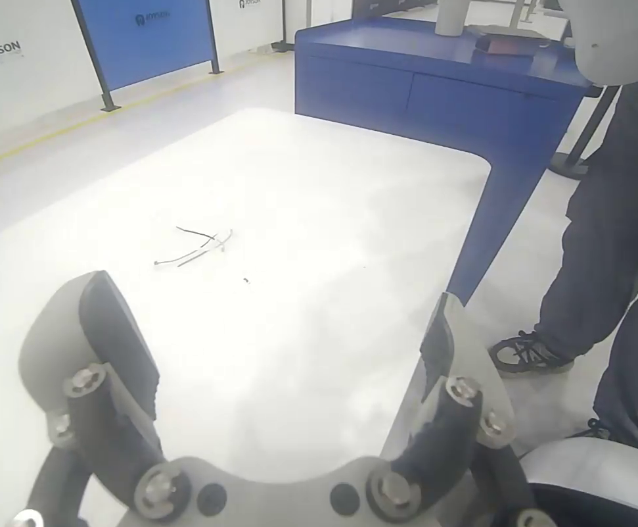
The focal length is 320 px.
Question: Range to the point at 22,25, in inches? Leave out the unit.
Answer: 77.4

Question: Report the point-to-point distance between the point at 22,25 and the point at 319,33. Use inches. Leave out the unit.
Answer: 105.1

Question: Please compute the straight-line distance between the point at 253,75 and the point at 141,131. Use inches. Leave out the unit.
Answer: 70.6

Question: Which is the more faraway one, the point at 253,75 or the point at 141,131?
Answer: point at 253,75

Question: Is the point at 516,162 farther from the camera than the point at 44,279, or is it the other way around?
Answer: point at 516,162

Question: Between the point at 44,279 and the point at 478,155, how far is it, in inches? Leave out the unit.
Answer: 32.4

